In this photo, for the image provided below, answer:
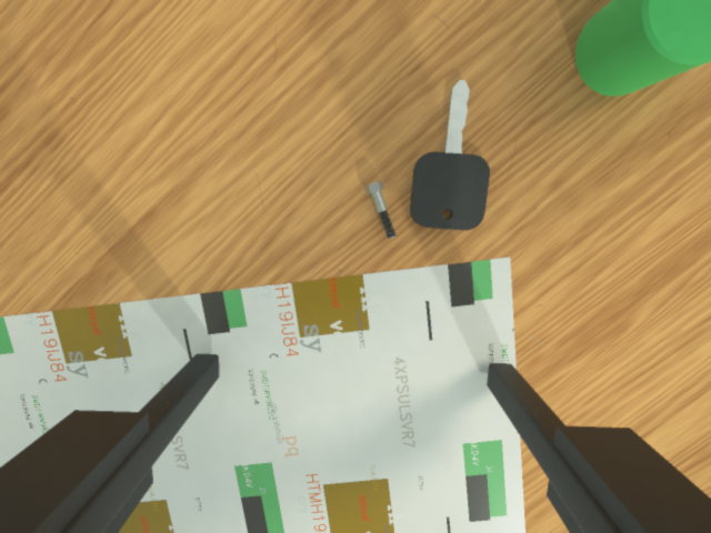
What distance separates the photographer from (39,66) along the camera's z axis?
14.1 centimetres

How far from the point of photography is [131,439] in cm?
9.6

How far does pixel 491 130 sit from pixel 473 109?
0.010 meters

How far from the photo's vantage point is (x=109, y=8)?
137mm

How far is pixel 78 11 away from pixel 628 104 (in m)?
0.201

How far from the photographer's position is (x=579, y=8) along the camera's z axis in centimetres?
13.4

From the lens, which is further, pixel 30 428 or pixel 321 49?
pixel 30 428

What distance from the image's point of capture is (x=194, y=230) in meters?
0.150

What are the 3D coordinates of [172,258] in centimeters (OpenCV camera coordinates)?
(-7.3, -0.3, 15.2)

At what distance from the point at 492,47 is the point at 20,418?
24.3 centimetres

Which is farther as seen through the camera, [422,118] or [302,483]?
[302,483]

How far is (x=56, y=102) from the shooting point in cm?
14.3

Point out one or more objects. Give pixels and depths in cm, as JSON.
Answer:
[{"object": "cylinder", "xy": [642, 43], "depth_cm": 10.7}, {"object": "key", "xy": [451, 177], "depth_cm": 14.2}, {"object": "bolt", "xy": [381, 207], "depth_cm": 14.2}]

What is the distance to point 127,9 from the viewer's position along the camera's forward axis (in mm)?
137

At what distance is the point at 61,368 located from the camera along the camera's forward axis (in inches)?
6.35

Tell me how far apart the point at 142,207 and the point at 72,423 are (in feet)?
0.269

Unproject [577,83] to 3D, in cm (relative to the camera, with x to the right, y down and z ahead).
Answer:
(8.0, -6.6, 13.8)
